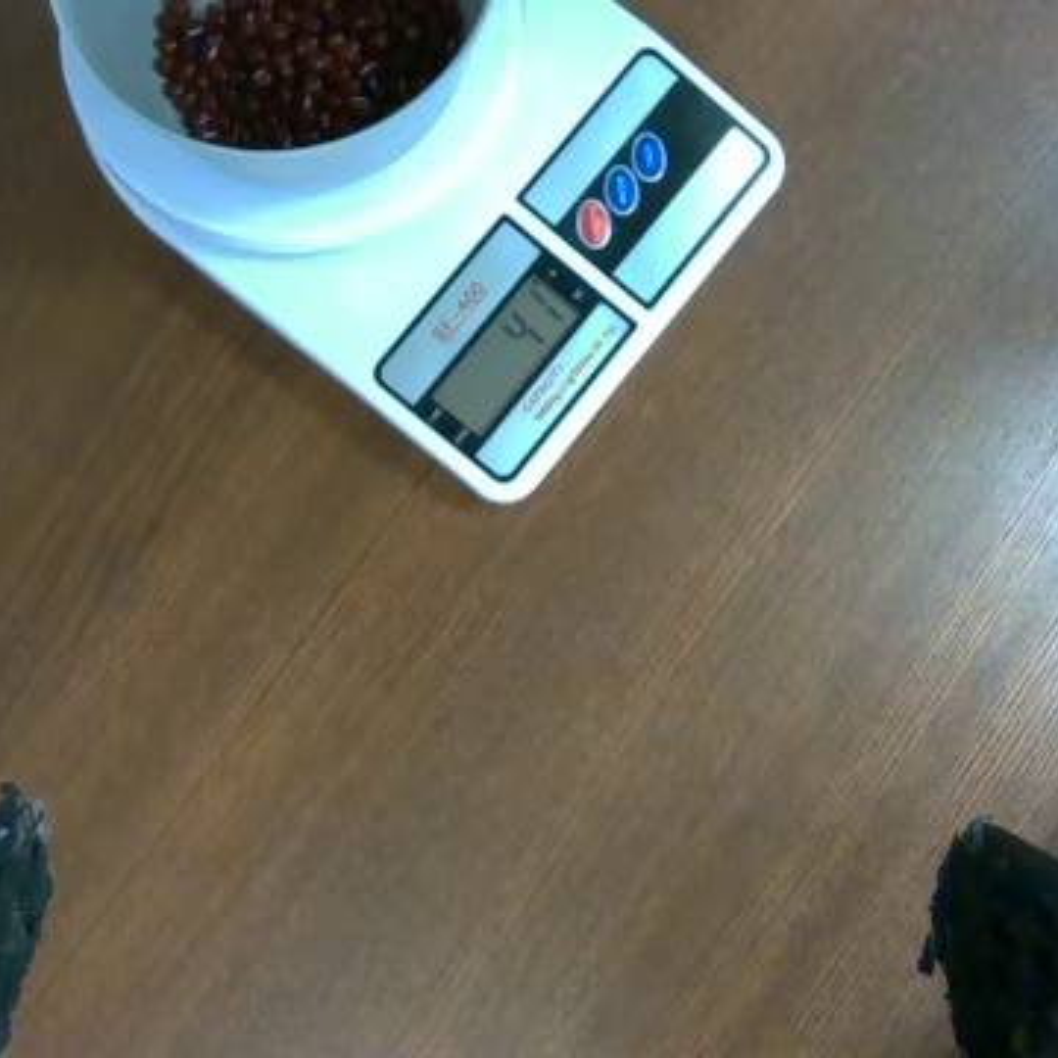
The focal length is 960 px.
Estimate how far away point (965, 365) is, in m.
0.321
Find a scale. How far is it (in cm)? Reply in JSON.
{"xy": [477, 274], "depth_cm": 30.2}
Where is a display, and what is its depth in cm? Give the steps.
Location: (536, 321)
Opposite edges: (457, 416), (558, 294)
Apparent size = √((558 − 457)² + (416 − 294)²) = 158 px
Physical size ≈ 5.1 cm
Distance = focal length × physical size ÷ apparent size = 960 × 5.1 ÷ 158 = 31.0 cm
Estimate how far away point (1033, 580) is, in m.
0.314
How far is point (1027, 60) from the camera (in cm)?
33.2
